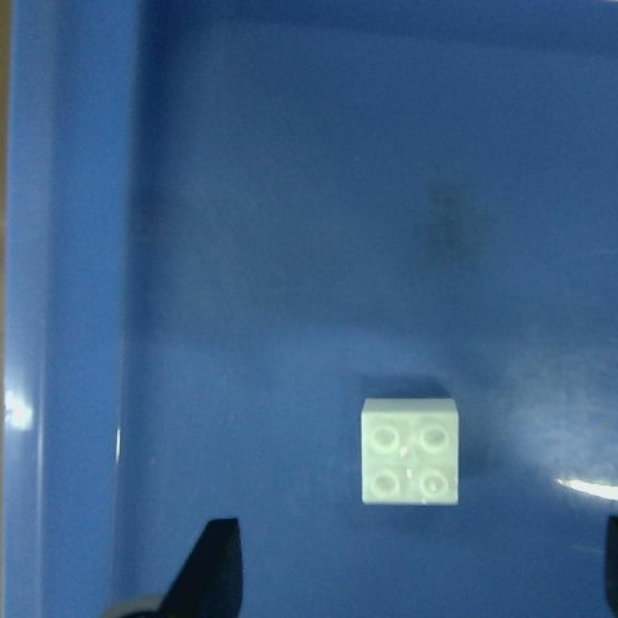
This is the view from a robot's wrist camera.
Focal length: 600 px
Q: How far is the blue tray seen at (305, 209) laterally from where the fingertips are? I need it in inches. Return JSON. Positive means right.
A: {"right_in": -1.5}
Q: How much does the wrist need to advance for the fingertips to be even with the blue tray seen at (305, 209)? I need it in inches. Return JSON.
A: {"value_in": 2.1}
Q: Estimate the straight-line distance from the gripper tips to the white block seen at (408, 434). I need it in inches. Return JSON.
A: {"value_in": 1.5}
